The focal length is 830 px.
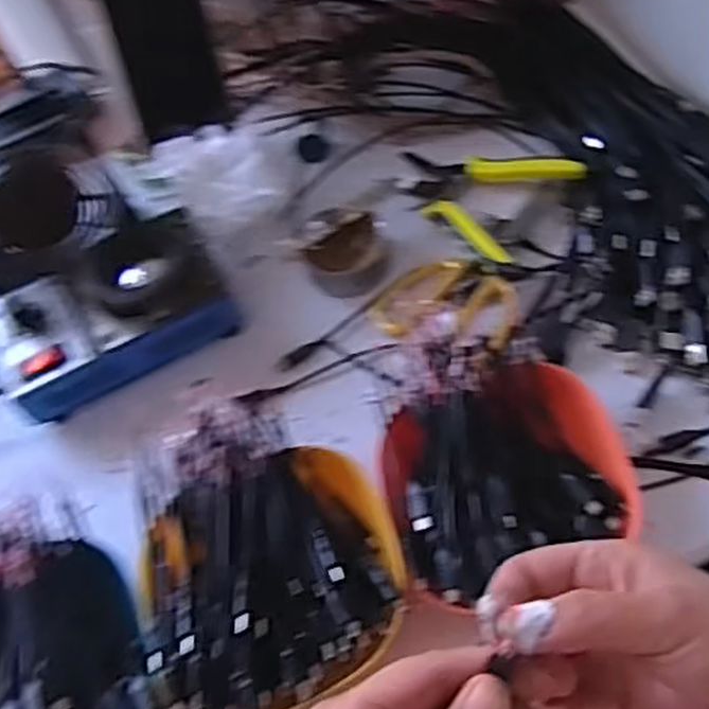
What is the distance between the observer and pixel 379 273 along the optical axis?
1.969 ft

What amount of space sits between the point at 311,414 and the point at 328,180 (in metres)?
0.20

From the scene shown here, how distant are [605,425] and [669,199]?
0.18 m

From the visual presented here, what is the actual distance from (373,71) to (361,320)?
0.22 m

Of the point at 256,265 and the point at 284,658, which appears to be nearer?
the point at 284,658

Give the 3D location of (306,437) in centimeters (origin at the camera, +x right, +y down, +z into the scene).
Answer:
(-2.6, 5.0, 52.4)

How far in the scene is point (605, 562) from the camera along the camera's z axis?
0.33 m

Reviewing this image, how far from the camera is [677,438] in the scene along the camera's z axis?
0.48m

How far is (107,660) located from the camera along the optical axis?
17.97 inches

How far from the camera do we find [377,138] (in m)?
0.65

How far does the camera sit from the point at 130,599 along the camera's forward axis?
0.48 meters

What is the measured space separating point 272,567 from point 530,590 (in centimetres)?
17.1

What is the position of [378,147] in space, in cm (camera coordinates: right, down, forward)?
(2.2, -16.2, 65.3)

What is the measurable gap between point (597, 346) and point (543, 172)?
144mm

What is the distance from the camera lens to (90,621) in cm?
46.9

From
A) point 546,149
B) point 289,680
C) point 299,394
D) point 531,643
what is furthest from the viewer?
point 546,149

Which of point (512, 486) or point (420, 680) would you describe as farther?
point (512, 486)

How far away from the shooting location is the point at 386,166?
2.129 feet

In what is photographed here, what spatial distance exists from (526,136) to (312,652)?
0.40 metres

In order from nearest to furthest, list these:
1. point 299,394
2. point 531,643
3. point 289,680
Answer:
1. point 531,643
2. point 289,680
3. point 299,394

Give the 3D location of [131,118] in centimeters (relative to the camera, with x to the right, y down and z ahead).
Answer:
(-17.4, -19.2, 70.4)

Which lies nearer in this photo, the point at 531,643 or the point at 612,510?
the point at 531,643

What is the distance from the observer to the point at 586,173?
0.58 meters
